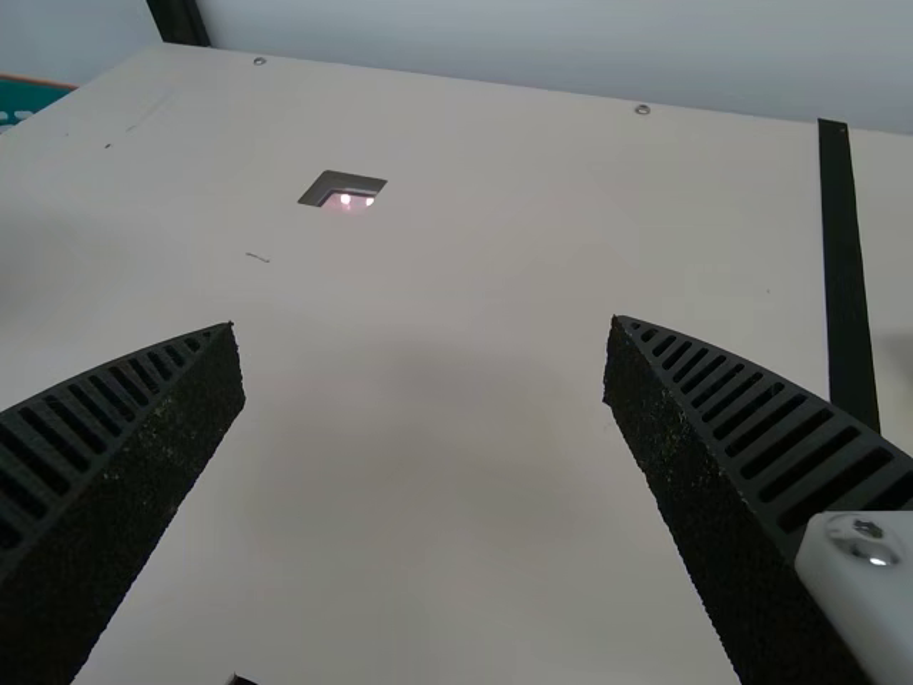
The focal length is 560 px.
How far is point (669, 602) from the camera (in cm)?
26.1
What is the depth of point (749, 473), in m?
0.08
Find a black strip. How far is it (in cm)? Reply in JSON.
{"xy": [850, 370], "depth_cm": 34.0}
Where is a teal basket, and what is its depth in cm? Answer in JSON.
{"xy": [23, 96], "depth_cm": 75.7}
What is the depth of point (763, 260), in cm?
40.5
